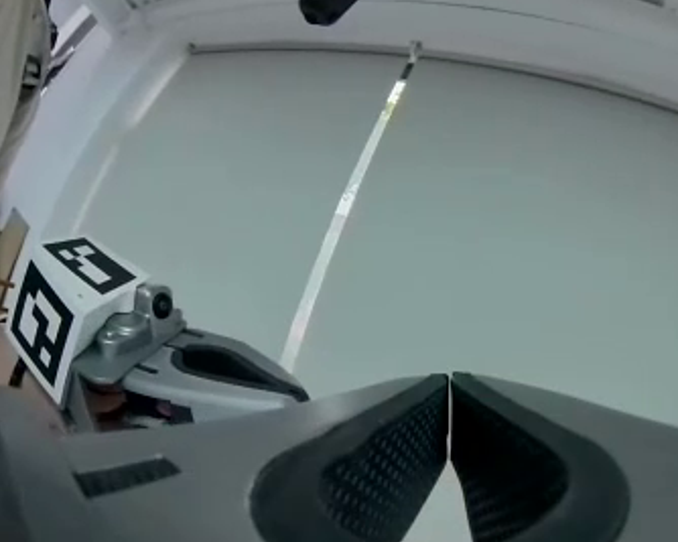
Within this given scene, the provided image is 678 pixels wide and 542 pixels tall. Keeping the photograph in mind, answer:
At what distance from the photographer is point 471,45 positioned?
3.889 ft

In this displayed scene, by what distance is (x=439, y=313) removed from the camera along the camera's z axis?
1.011m

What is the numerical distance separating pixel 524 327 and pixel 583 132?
2.960 feet

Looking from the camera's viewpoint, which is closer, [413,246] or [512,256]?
[512,256]

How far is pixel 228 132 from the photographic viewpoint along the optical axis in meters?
1.632

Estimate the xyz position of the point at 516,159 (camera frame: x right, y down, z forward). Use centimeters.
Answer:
(69.2, -44.7, 103.0)

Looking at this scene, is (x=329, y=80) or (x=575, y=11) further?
(x=329, y=80)

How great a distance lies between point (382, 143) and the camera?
1269 millimetres

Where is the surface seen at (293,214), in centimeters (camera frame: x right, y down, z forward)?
(-19.6, -23.4, 132.8)

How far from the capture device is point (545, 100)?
40.90 inches

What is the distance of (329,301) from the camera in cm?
116.9

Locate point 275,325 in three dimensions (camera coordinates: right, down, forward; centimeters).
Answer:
(-24.4, 20.7, 122.7)

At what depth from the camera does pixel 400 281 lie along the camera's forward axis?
3.569ft

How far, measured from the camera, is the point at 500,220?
1001 mm

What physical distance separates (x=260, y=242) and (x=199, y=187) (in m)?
0.540

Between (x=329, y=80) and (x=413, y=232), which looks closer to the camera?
(x=413, y=232)

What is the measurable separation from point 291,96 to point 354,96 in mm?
372

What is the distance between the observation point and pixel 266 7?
1.575 m

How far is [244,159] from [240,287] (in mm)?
640

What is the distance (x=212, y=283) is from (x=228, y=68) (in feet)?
4.760

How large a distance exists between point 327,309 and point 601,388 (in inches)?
39.08
